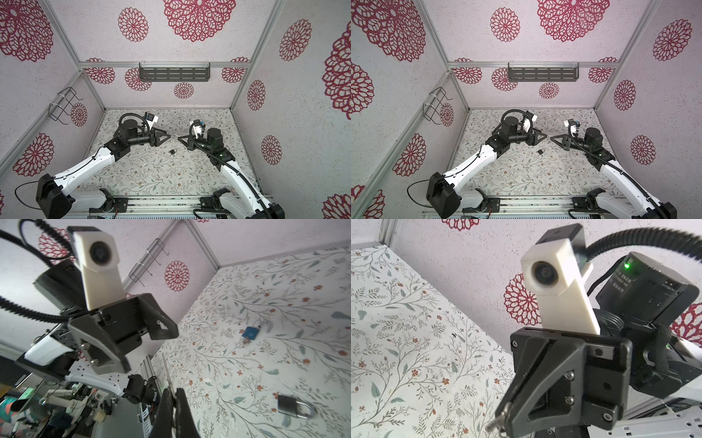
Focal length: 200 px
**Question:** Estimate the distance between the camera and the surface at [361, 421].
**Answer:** Roughly 29.3 cm.

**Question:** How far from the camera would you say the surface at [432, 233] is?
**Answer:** The camera is 63.6 cm from the surface at [432, 233].

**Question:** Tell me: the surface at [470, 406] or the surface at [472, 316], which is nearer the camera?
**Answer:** The nearer one is the surface at [470, 406].

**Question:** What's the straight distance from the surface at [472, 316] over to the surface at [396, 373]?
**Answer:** My estimate is 38.0 cm.

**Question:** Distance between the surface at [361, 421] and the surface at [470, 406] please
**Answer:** Just about 22.6 cm.

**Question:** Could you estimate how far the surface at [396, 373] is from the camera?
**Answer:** I'd say 38.8 cm.

